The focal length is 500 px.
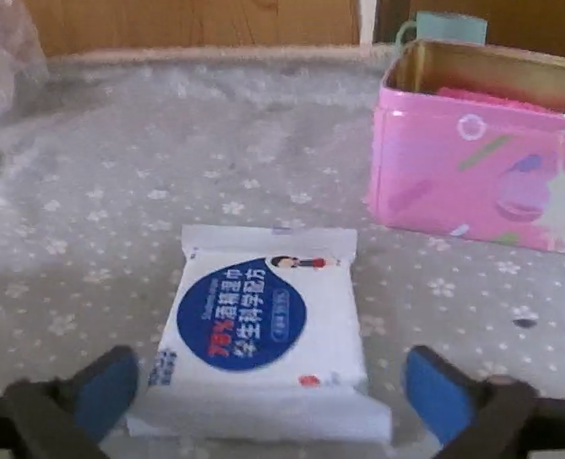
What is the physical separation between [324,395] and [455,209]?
0.14 meters

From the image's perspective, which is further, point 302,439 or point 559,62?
point 559,62

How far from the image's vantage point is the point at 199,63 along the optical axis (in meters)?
0.59

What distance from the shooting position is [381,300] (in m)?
0.21

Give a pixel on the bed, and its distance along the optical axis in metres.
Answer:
(145, 151), 0.371 metres

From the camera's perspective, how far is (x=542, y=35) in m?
0.54

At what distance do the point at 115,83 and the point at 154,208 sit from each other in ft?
1.25

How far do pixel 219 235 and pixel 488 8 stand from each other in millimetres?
493

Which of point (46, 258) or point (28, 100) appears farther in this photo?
point (28, 100)

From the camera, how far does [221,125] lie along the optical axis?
1.425ft

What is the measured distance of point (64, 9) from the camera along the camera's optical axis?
0.56 m

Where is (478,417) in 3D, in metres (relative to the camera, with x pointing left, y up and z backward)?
(-0.033, -0.031, -0.076)

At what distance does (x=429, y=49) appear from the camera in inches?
19.35

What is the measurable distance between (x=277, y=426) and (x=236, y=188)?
186mm

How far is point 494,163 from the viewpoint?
0.24 m

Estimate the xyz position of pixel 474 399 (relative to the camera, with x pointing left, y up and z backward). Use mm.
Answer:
(-37, -33, -89)

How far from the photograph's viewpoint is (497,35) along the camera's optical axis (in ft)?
1.77

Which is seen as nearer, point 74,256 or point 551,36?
point 74,256
